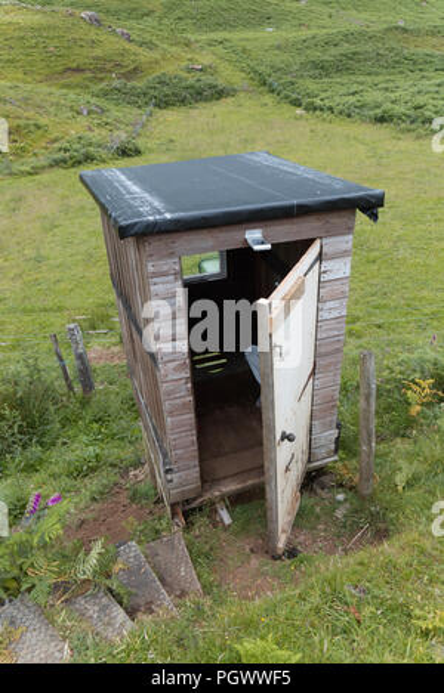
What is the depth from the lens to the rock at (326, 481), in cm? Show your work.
Edge pixels: (314, 482), (335, 482)
Real size across the view ≈ 26.0 cm
Size in the image = 335 - 314 = 21 px
Focal length ≈ 480 px
Distance = focal length × real size / size in the image = 480 × 26.0 / 21 = 594.3 cm
